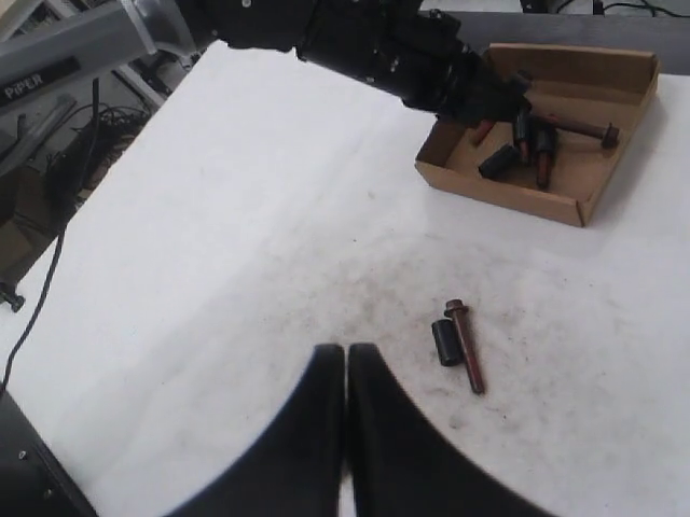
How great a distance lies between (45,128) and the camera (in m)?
2.729

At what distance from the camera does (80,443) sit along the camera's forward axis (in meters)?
0.564

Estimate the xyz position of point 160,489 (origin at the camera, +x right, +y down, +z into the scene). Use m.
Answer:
(-0.170, 0.233, 0.490)

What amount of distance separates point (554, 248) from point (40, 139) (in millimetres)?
2888

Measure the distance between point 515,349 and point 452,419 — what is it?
2.84 inches

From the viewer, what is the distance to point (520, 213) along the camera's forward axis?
464 millimetres

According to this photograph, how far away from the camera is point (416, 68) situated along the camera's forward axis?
39.2 centimetres

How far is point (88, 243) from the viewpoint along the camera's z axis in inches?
29.39

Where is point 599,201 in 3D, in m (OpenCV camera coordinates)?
(0.208, -0.027, 0.436)

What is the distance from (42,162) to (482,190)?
2.675m

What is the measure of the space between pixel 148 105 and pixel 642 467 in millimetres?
2364

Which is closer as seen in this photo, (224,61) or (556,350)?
(556,350)

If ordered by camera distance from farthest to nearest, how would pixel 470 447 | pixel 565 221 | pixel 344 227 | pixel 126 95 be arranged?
1. pixel 126 95
2. pixel 344 227
3. pixel 565 221
4. pixel 470 447

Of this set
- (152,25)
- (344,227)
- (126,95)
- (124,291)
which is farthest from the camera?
(126,95)

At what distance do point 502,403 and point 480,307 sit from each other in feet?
0.257

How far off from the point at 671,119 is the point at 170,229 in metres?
0.553

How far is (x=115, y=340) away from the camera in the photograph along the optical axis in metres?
0.618

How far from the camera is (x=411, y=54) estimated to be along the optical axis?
385 millimetres

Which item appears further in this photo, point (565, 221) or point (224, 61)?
point (224, 61)

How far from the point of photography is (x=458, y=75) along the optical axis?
0.403 metres

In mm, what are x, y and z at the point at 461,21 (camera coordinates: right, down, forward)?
(137, -251, 625)

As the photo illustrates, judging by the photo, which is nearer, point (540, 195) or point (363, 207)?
point (540, 195)

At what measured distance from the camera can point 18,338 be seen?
70.5 centimetres
